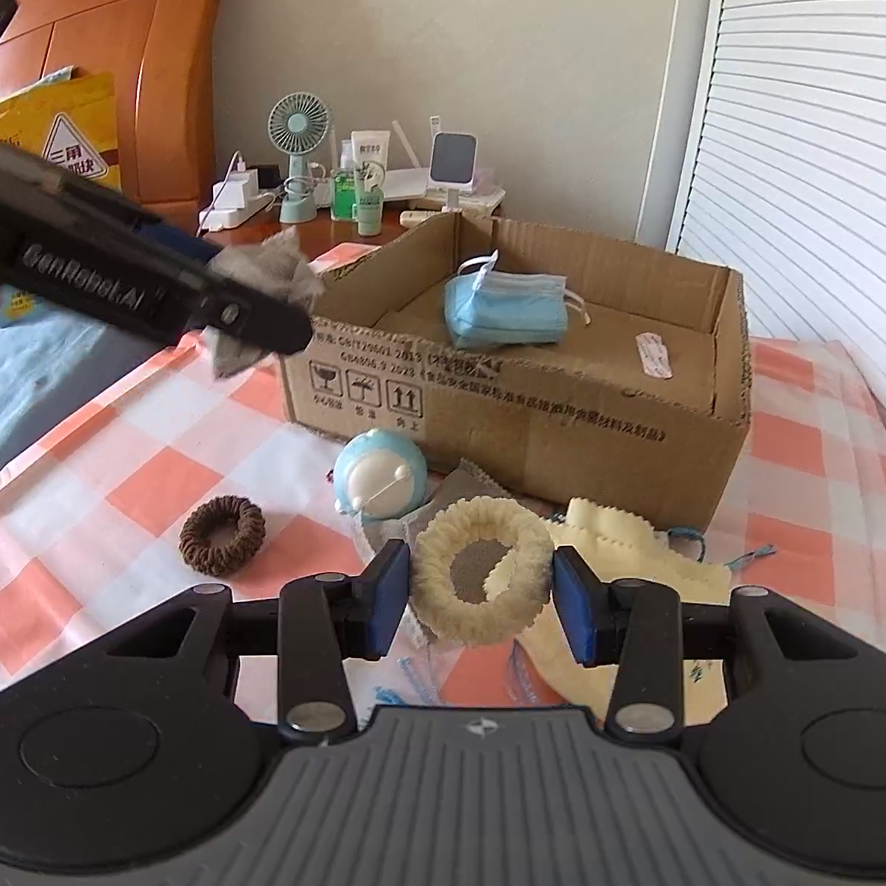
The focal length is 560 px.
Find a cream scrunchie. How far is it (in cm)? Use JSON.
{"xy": [478, 520], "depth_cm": 15.9}
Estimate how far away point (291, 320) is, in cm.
15.4
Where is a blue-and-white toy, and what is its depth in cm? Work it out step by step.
Location: (382, 466)
Opposite edges: (333, 474), (426, 474)
Size in the image = 426 - 333 = 93 px
Actual size ≈ 4.3 cm
Depth = focal length · actual size / size in the image = 560 · 4.3 / 93 = 25.9 cm
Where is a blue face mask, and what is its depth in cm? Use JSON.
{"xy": [490, 306], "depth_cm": 34.8}
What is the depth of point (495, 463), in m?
0.279
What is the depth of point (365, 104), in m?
0.869
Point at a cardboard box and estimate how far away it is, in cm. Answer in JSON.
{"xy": [565, 422], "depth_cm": 25.0}
